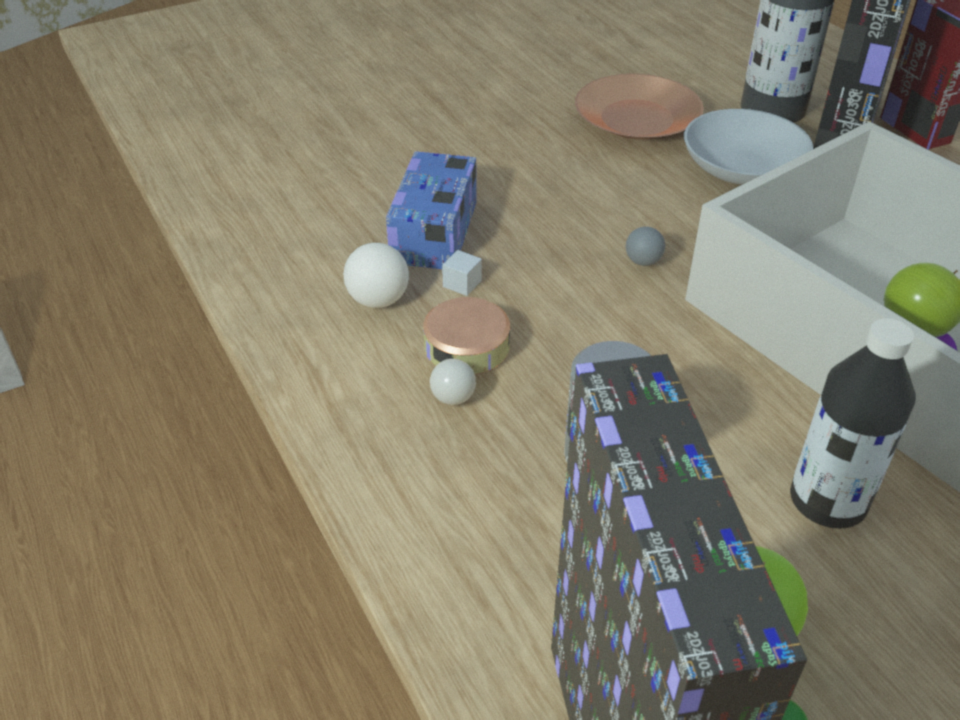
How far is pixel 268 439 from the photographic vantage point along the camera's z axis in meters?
1.754

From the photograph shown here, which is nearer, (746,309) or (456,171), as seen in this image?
(746,309)

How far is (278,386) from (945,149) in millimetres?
894

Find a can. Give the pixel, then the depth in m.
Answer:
[467, 333], 0.956 m

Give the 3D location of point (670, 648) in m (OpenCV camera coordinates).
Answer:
(0.082, 0.125, 0.428)

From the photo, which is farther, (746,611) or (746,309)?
(746,309)

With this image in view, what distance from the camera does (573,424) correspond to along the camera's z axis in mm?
571

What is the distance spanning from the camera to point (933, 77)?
1.216 meters

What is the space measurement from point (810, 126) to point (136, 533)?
119.1 cm

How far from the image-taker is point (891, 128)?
1.300m

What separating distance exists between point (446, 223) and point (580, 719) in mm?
549

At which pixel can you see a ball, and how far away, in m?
(452, 381), 0.905 m

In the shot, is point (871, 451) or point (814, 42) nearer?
point (871, 451)

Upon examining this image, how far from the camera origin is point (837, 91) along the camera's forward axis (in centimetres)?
116.2

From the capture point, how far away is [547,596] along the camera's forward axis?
78.2 centimetres

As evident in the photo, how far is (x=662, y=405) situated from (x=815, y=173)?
2.046 ft

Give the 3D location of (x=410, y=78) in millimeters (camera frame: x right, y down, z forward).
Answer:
(-98, -398, 1402)

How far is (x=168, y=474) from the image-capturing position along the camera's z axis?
1.696m

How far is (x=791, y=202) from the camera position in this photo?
1.048 meters
